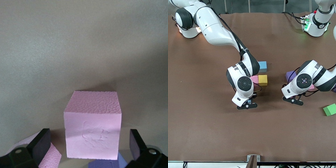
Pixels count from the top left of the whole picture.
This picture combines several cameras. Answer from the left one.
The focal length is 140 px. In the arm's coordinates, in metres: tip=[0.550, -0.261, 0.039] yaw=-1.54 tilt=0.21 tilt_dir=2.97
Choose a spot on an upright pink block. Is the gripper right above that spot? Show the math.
Upright pink block: pixel (92, 127)
Spot straight below the gripper: (89, 136)
Gap right in the picture ≈ 0.006 m
Gap up in the picture ≈ 0.022 m
Picture right, in the arm's axes = (cos(yaw), sin(yaw)) = (cos(-1.54), sin(-1.54)) = (0.031, -1.000)
Picture up, in the arm's axes = (-sin(yaw), cos(yaw)) = (1.000, 0.031)
Move = gap right × picture right + gap up × picture up = 0.006 × (0.031, -1.000) + 0.022 × (1.000, 0.031) = (0.022, -0.005) m
Target = tip + move = (0.550, -0.261) + (0.022, -0.005) = (0.572, -0.266) m
Distance to move = √(0.022² + (-0.005)²) = 0.023 m
Lined up (within 0.02 m)? 0.023 ≥ 0.02, so no
